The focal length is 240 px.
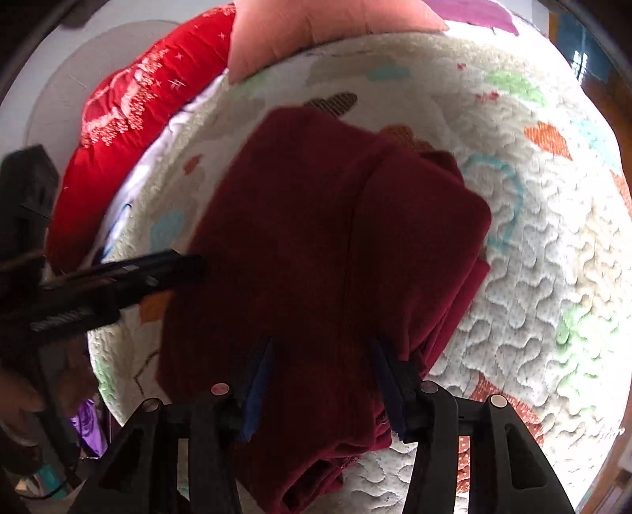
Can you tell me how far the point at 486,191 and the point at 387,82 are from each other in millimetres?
180

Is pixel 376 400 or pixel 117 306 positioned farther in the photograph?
pixel 376 400

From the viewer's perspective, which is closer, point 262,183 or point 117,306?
point 117,306

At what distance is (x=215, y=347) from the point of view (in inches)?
5.08

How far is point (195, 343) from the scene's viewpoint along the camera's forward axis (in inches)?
5.40

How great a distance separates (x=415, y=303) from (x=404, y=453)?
11.4 centimetres

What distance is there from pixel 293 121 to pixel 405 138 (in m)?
0.103

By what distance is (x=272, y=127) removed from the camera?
154 millimetres

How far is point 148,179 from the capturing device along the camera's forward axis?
35.4 cm

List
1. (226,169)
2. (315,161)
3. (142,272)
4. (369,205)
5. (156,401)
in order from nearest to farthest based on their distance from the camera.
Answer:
(156,401), (142,272), (369,205), (315,161), (226,169)

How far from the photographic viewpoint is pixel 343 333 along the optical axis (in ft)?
0.345

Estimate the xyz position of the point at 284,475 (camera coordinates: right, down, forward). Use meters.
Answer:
(-0.016, 0.092, 0.087)

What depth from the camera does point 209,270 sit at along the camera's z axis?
14.1 centimetres

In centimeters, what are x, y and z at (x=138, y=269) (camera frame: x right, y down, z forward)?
(-7.6, -0.4, 8.3)

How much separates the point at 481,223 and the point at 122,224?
548mm

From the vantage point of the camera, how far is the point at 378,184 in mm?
113

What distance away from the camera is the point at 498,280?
132 millimetres
